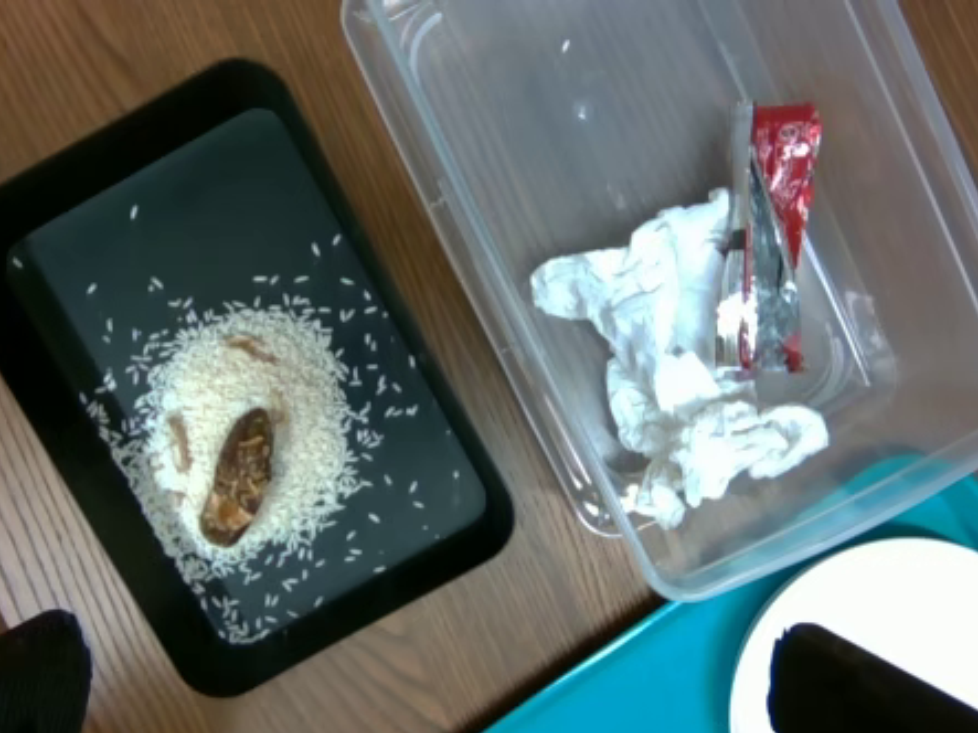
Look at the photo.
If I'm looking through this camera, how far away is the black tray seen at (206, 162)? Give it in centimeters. 36.8 centimeters
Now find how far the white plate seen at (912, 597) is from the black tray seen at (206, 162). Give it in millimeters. 447 millimeters
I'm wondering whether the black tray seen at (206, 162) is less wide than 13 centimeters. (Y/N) N
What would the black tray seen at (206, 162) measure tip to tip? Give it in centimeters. 28.2 centimeters
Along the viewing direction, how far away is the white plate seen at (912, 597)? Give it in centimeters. 39.3 centimeters
